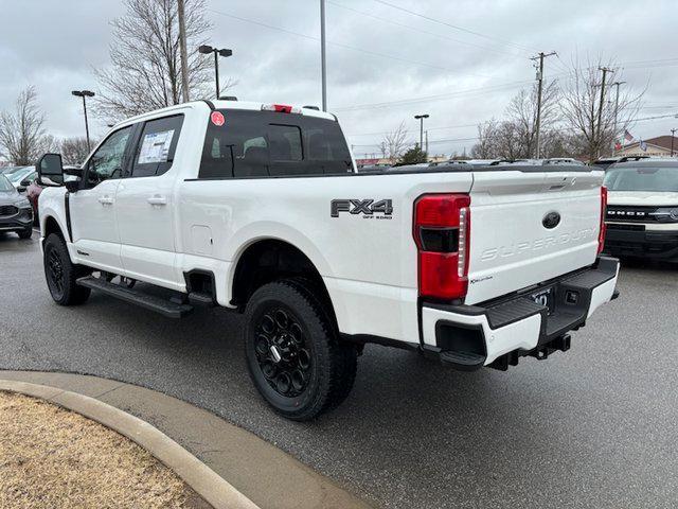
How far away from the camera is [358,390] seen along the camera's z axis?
3811 millimetres

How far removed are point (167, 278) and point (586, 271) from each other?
313cm

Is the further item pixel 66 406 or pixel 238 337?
pixel 238 337

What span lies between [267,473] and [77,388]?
6.09ft

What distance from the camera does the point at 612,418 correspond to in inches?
132

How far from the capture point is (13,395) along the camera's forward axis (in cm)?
352

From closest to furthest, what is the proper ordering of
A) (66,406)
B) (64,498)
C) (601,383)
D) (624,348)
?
(64,498), (66,406), (601,383), (624,348)

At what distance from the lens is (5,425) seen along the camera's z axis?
307 cm

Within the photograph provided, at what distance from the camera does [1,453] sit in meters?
2.79

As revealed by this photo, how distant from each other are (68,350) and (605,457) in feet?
14.1

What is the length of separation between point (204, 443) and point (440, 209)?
6.39 feet

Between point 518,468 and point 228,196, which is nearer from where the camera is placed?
point 518,468

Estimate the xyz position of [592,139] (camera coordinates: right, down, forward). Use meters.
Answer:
(13.29, -6.02, 27.17)

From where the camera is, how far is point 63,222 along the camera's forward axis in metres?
5.70

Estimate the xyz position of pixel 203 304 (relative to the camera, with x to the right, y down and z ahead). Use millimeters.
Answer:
(-993, 370, 3814)

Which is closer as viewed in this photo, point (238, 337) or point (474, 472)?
point (474, 472)

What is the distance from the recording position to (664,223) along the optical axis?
750 cm

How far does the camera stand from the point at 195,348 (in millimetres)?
4715

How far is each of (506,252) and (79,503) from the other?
239 cm

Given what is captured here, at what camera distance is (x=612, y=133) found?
30.2m

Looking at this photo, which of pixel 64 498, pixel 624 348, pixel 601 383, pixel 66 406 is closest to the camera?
pixel 64 498

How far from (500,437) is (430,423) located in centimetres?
43

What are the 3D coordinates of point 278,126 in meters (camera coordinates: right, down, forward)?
(-0.53, -1.12, 4.55)
